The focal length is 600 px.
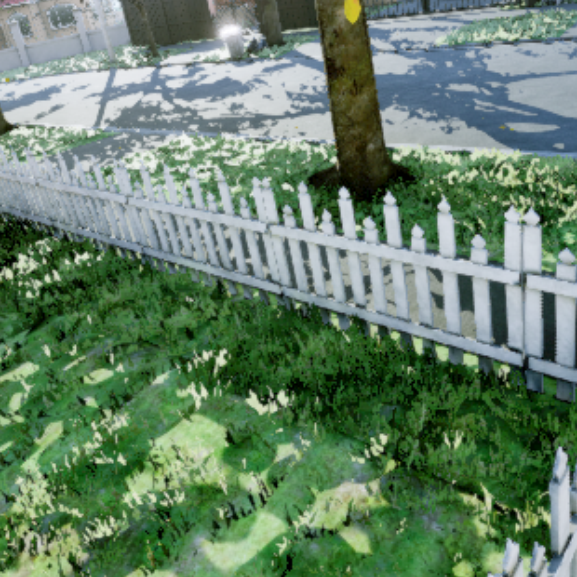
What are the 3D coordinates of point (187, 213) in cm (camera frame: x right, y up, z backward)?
(-95, 72, -543)

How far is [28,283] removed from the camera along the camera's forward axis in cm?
610

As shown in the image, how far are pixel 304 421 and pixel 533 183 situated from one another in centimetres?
410

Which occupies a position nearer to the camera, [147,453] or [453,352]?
[147,453]

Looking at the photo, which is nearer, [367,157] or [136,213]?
[136,213]

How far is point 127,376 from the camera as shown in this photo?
4.58m

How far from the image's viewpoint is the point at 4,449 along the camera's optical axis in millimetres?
4100

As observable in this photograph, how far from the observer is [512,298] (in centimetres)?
368

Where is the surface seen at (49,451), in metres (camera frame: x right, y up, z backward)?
(-1.60, -1.06, -4.01)

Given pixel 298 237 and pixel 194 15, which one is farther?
pixel 194 15

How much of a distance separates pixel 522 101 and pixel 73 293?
760 cm

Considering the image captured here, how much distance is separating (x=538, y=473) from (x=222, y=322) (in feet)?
8.46

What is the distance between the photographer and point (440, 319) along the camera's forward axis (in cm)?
473

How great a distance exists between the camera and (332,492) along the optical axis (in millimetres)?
3378

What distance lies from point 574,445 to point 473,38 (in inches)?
548

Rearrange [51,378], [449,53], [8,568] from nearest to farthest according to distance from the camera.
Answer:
[8,568]
[51,378]
[449,53]

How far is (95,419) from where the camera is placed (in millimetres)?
4211

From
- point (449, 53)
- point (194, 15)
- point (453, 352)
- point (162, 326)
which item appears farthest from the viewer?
point (194, 15)

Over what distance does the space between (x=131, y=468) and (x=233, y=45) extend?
18.3 meters

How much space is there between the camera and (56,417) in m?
4.30

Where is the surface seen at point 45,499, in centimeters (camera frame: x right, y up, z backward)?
(-147, -124, -366)

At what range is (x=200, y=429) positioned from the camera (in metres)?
3.96

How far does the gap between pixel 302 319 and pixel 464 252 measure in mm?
1695
